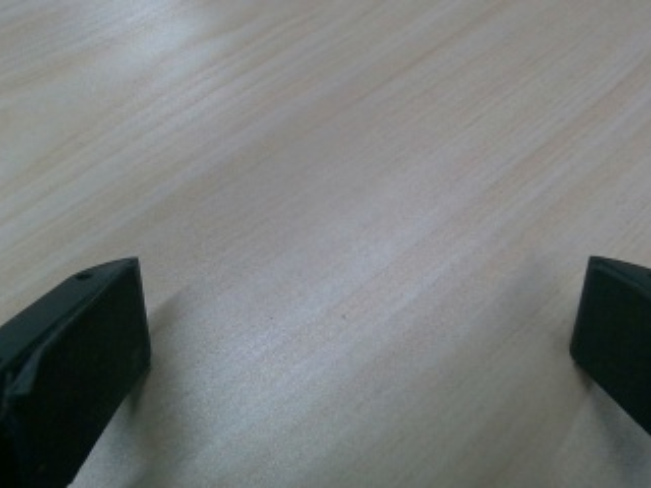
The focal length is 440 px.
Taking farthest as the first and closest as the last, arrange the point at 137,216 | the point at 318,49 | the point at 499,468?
the point at 318,49 > the point at 137,216 > the point at 499,468

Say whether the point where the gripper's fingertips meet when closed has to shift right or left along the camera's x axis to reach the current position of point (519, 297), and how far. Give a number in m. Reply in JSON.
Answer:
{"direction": "right", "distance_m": 0.038}

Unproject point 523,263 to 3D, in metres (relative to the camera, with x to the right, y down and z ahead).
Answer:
(0.048, 0.005, 0.109)

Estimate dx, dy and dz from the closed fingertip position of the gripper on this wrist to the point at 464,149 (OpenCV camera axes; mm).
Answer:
(31, -33, 12)

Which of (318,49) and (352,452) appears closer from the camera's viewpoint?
(352,452)

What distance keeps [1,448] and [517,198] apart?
0.117 metres

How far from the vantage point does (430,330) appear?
0.330 feet

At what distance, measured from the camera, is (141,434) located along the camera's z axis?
8.9 centimetres

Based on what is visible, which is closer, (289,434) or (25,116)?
(289,434)

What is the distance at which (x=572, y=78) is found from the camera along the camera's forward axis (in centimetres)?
13.8

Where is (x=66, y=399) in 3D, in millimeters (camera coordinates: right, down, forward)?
(-37, 22, 61)

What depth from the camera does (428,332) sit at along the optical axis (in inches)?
3.95

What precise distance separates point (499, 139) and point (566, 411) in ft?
0.240

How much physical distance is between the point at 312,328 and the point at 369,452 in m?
0.028

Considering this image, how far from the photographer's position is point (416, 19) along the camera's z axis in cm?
14.9

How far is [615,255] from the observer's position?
11.0 centimetres

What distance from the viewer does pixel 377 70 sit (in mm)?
138

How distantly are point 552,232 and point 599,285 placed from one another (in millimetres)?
36

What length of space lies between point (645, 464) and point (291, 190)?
0.320 ft

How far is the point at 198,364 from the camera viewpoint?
9.6 centimetres

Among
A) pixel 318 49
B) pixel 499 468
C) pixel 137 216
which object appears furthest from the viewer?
pixel 318 49

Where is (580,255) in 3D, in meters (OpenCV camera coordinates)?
(0.063, 0.003, 0.110)

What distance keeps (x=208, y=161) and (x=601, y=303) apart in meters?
0.097

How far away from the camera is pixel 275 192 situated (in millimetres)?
117

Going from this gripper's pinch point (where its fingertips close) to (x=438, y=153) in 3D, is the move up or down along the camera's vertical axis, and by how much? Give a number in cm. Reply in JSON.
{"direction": "up", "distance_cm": 3.2}

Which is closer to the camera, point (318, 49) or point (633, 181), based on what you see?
point (633, 181)

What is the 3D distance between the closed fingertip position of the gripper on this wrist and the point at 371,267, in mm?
6
